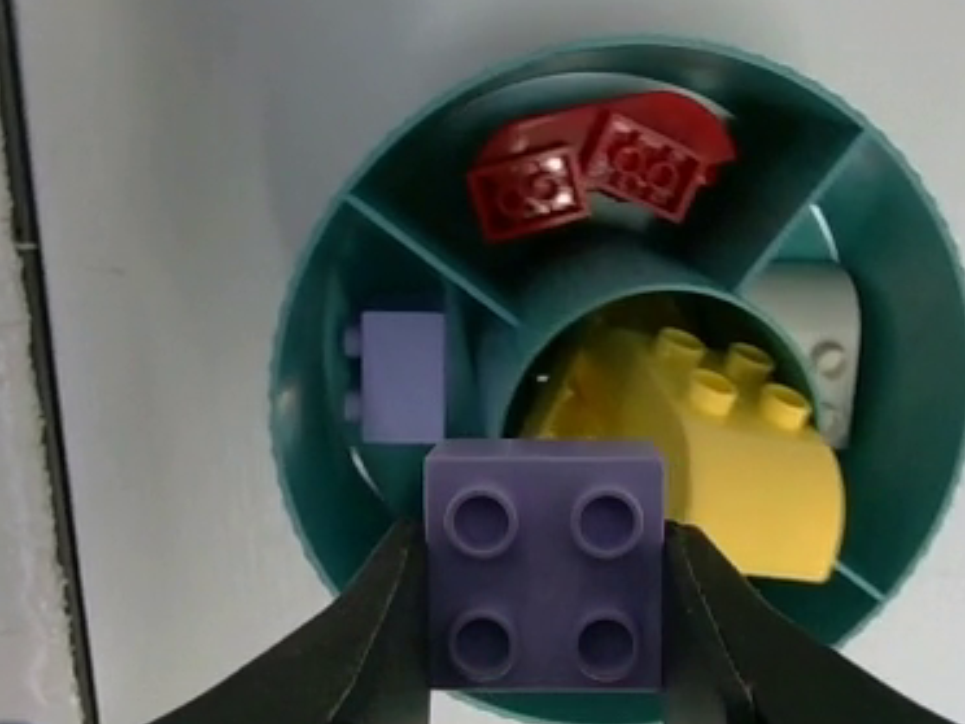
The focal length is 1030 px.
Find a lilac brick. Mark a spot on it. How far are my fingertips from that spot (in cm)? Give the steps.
Where the fingertips would meet: pixel (549, 545), depth ≈ 14.9 cm
Lilac brick: pixel (546, 528), depth ≈ 13.4 cm
Forward = object depth - fingertip depth = 13.4 - 14.9 = -1.5 cm
Right of the fingertips ≈ 0.0 cm
Down from the fingertips ≈ -0.4 cm
Total distance = √(forward² + right² + down²) = √((-1.5)² + 0.0² + (-0.4)²) = 1.6 cm
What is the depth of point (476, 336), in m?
0.240
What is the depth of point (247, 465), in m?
0.297
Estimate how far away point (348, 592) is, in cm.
11.2
